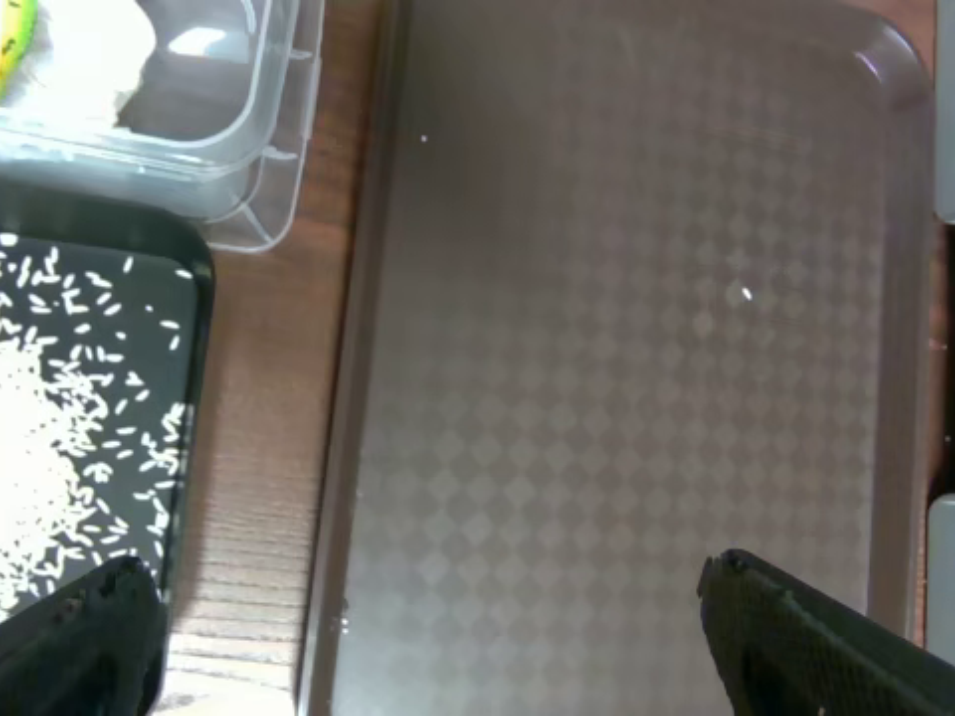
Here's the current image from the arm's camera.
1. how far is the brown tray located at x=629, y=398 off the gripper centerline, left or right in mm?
98 right
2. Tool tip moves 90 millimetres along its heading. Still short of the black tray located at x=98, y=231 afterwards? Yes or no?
yes
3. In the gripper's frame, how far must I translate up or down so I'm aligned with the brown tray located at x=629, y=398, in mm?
80 down
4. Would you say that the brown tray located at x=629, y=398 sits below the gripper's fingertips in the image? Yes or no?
no
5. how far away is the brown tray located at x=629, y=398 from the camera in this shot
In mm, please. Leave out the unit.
307
